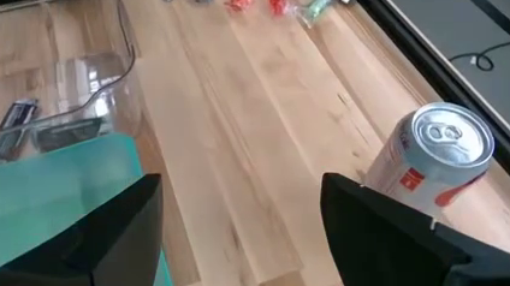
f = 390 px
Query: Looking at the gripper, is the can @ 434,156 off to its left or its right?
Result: To line up with the can @ 434,156, the gripper must shift right.
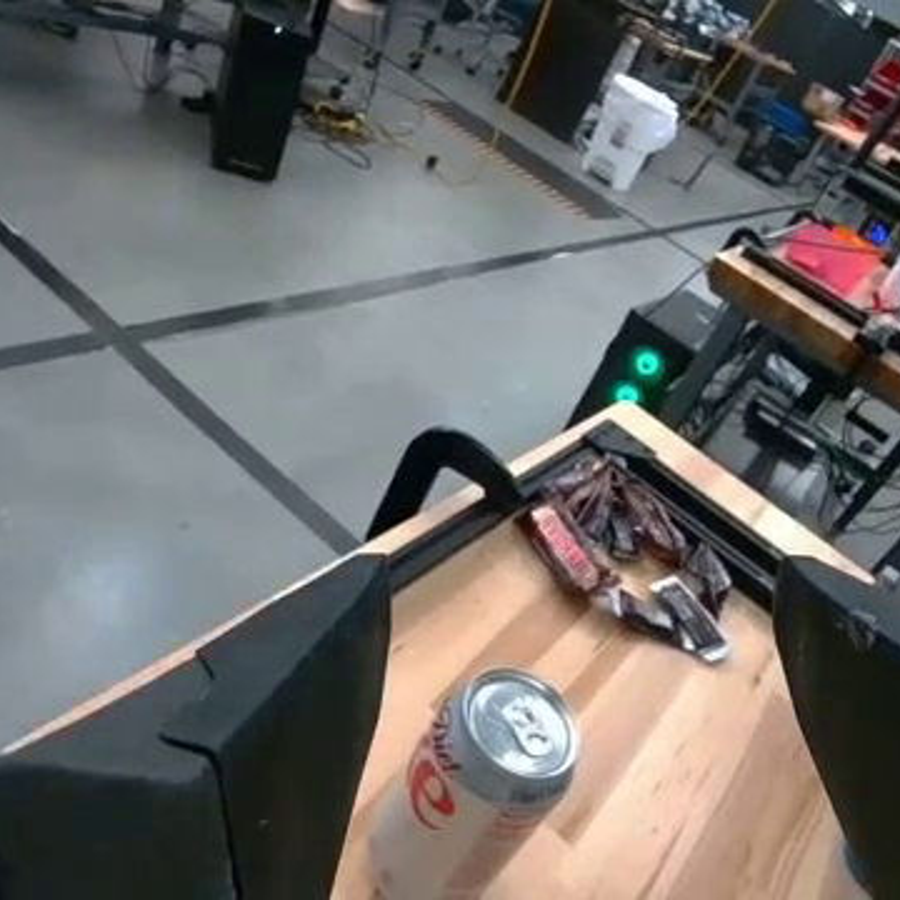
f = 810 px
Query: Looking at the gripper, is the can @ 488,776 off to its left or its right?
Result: To line up with the can @ 488,776, the gripper must shift left.
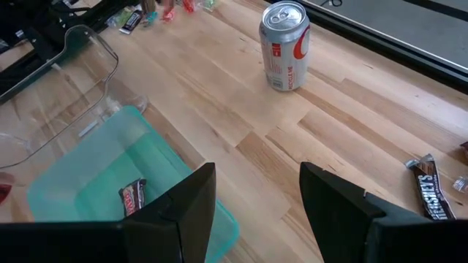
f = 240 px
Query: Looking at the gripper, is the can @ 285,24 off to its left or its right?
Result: To line up with the can @ 285,24, the gripper must shift right.
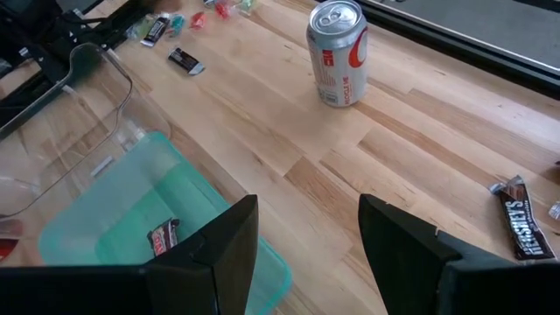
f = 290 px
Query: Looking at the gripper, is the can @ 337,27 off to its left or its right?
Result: To line up with the can @ 337,27, the gripper must shift right.
